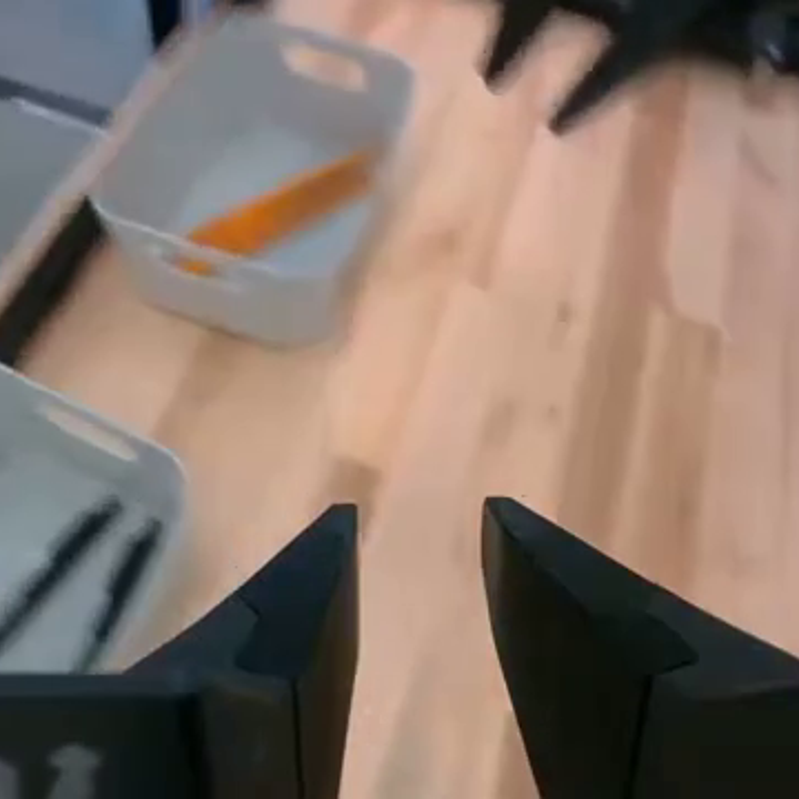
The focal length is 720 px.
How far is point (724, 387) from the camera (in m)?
0.451
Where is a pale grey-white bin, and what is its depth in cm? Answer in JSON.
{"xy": [251, 120], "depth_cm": 52.1}
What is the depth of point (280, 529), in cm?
38.5
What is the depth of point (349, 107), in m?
0.493
